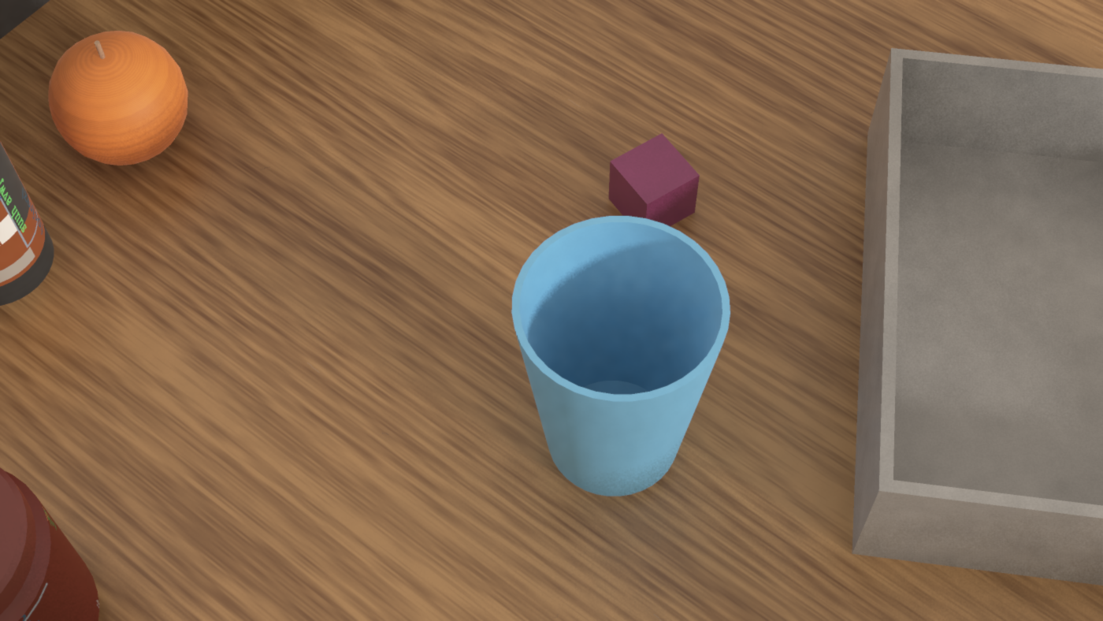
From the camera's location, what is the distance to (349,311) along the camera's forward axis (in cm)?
70.6

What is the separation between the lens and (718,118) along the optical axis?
0.77 metres

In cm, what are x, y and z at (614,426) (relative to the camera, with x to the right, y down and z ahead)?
(2.4, 4.5, 57.7)

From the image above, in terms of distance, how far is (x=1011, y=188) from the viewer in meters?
0.74

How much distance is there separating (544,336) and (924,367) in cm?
18.6

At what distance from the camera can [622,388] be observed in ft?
2.23

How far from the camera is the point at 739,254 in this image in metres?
0.72

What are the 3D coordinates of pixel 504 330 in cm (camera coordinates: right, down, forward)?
(-2.2, 0.9, 70.0)

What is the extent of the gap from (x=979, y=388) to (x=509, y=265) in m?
0.23

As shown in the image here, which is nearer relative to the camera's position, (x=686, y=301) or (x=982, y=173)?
(x=686, y=301)

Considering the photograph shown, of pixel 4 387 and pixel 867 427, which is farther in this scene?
pixel 4 387

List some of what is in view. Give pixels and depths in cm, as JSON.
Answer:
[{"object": "cube", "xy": [654, 183], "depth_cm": 70.6}]

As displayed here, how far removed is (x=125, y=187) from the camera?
74.5 cm

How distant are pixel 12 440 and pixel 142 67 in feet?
0.61

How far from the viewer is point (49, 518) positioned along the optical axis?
576 mm

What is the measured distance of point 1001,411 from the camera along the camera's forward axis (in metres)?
0.67

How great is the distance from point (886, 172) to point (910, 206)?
68mm

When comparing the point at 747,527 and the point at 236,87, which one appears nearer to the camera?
the point at 747,527
